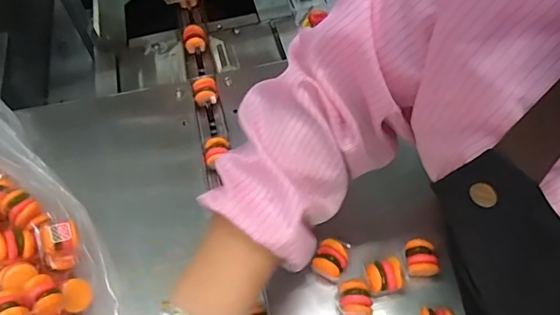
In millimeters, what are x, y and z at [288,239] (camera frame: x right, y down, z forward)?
(6, 57, 320)

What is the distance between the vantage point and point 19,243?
1.382 feet

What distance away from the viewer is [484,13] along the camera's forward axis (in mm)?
225

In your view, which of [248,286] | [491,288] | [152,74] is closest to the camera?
[491,288]

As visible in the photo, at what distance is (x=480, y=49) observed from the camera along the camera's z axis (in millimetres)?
234

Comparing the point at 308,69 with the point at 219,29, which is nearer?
the point at 308,69

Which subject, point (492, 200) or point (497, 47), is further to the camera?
point (492, 200)

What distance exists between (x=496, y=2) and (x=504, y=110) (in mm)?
55

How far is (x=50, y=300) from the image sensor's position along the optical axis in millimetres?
384

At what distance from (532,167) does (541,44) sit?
6.2cm

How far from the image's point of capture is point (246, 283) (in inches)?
12.87

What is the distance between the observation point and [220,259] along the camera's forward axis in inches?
13.07

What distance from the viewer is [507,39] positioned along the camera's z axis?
0.744 ft

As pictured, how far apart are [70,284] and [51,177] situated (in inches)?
4.30

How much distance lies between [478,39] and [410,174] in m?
0.251

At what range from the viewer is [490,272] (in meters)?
0.287

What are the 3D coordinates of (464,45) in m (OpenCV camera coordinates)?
(0.094, -0.057, 0.236)

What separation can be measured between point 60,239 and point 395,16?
0.341 meters

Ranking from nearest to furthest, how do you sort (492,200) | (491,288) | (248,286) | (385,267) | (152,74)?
(492,200) < (491,288) < (248,286) < (385,267) < (152,74)

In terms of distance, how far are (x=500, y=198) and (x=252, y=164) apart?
6.55 inches

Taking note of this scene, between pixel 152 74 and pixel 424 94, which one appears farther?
pixel 152 74

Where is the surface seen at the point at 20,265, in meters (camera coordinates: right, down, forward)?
(-0.226, 0.094, 0.402)

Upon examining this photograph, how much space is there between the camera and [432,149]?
305mm
